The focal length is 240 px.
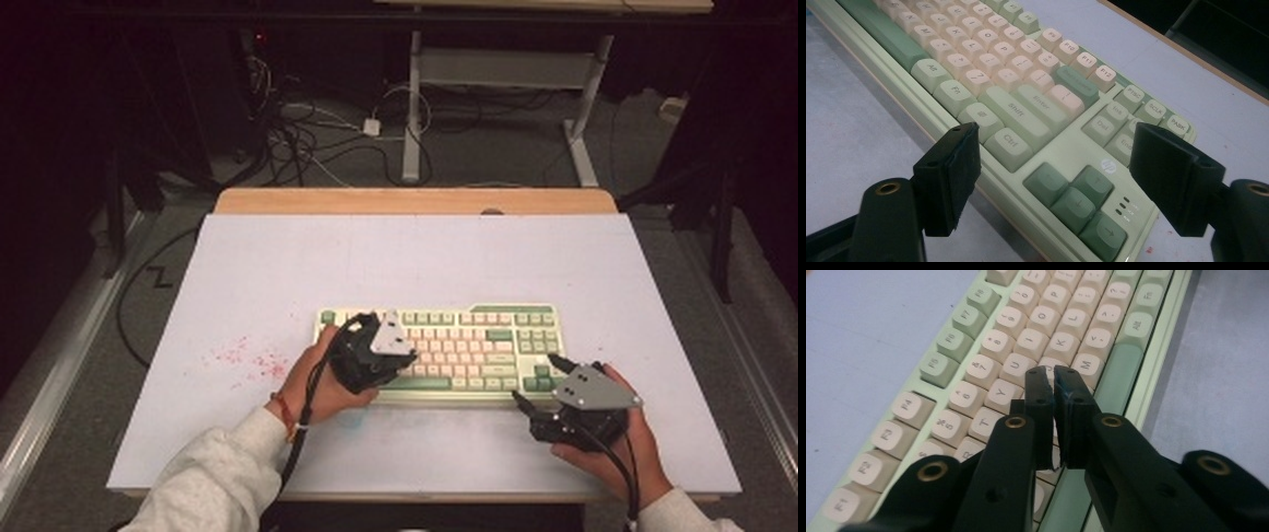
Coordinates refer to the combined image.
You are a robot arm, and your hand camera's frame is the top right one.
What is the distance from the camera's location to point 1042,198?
0.120 meters

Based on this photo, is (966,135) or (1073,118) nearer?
(966,135)

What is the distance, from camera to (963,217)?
12.6 centimetres

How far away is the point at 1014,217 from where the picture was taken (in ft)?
0.400

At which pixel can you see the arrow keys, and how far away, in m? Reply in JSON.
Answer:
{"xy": [1073, 201], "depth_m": 0.118}

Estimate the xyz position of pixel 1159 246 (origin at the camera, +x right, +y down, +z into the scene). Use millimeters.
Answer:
(78, 73, 150)

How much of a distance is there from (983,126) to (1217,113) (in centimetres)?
28.8

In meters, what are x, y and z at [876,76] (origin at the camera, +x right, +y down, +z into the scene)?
(-0.108, -0.036, 0.159)

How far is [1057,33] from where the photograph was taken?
203 mm

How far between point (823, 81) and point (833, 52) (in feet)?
0.099

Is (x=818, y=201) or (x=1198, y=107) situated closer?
(x=818, y=201)

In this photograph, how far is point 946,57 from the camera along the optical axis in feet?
0.522

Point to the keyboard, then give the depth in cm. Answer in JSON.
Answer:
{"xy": [1024, 110], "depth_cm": 14.7}

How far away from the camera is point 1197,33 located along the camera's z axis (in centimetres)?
134.5

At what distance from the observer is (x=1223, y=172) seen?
0.066 metres

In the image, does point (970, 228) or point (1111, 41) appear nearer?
point (970, 228)

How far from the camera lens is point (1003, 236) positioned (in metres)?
0.126

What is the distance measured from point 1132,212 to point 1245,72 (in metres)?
1.622

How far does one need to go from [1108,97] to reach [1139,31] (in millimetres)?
256
